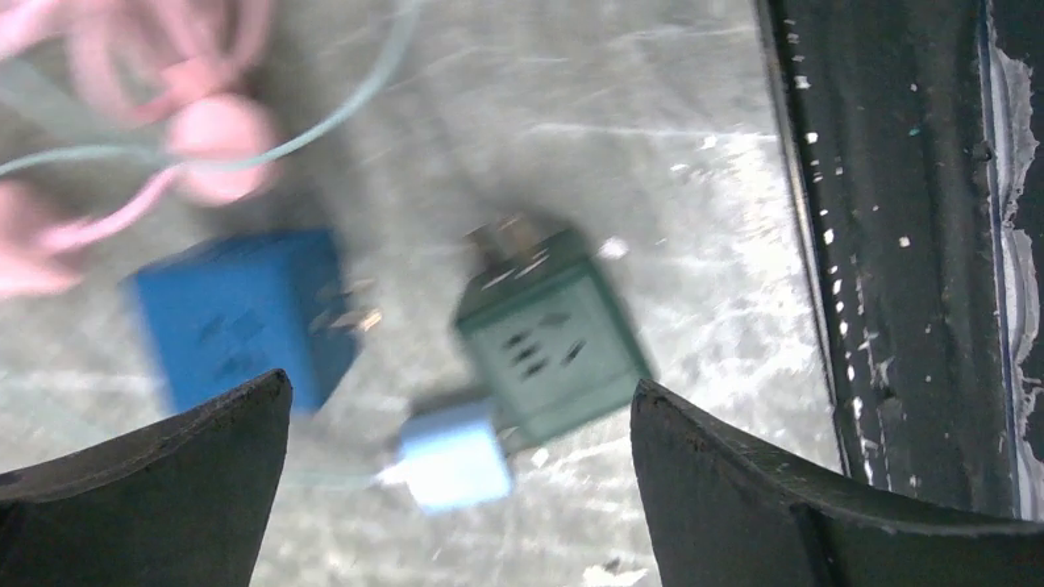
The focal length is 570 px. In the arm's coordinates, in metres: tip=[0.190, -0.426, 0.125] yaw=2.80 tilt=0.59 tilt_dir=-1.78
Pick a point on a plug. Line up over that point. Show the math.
Plug: at (541, 323)
Spot straight below the gripper: (479, 328)
Offset right in the picture ~ 0.021 m
Offset up in the picture ~ 0.002 m
Picture right, in the arm's axes = (cos(yaw), sin(yaw)) = (cos(2.80), sin(2.80)) = (-0.942, 0.335)
Picture up, in the arm's axes = (-sin(yaw), cos(yaw)) = (-0.335, -0.942)
Move = offset right * picture right + offset up * picture up = 0.021 * (-0.942, 0.335) + 0.002 * (-0.335, -0.942) = (-0.020, 0.005) m
New position = tip + move = (0.190, -0.426) + (-0.020, 0.005) = (0.170, -0.421) m
Length of the move = sqrt((-0.020)**2 + 0.005**2) = 0.021 m
Already lined up (within 0.02 m)? 0.021 >= 0.02, so no
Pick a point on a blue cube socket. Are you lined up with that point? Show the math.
Blue cube socket: at (242, 299)
Spot straight below the gripper: (479, 328)
Offset right in the picture ~ -0.080 m
Offset up in the picture ~ 0.010 m
Picture right, in the arm's axes = (cos(yaw), sin(yaw)) = (cos(2.80), sin(2.80)) = (-0.942, 0.335)
Picture up, in the arm's axes = (-sin(yaw), cos(yaw)) = (-0.335, -0.942)
Move = offset right * picture right + offset up * picture up = -0.080 * (-0.942, 0.335) + 0.010 * (-0.335, -0.942) = (0.072, -0.036) m
New position = tip + move = (0.190, -0.426) + (0.072, -0.036) = (0.262, -0.462) m
Length of the move = sqrt(0.072**2 + (-0.036)**2) = 0.080 m
Lined up (within 0.02 m)? 0.080 >= 0.02, so no
